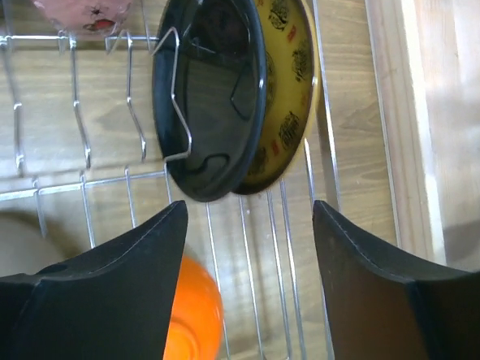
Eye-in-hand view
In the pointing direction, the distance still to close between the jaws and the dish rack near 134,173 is 92 mm.
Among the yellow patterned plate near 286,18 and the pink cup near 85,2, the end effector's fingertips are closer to the yellow patterned plate.
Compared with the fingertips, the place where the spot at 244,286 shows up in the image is lower.
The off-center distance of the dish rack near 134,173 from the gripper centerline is 103 mm left.
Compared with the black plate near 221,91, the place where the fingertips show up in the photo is lower.
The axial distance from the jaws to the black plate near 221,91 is 72 mm.
